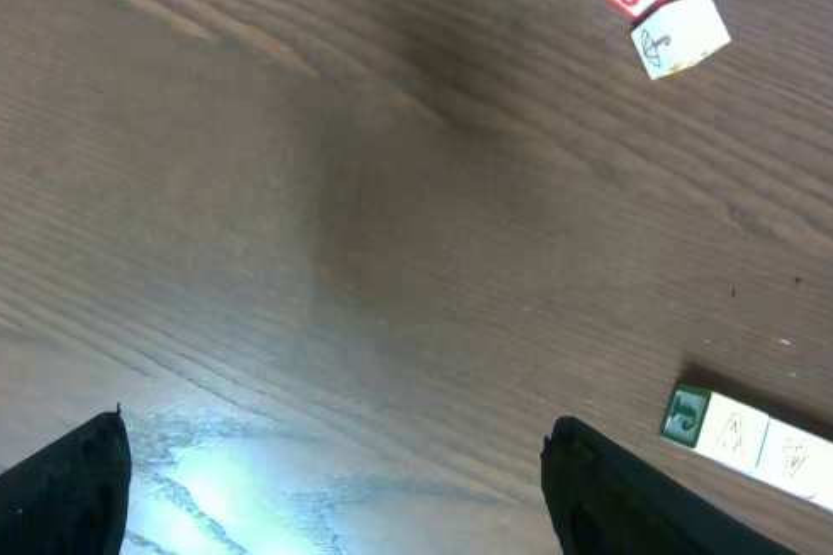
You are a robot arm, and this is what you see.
- Estimate how far the whitish block near (679, 36) sits to the left or right of the gripper tips. I need it in cm.
= right by 17.9
- how much further does the gripper need to advance to be level with the whitish block near (679, 36)
I need it in cm. Digits only.
= 23.5
- To have my jaws aim straight at the whitish block near (679, 36), which way in my camera view: up or down?
= up
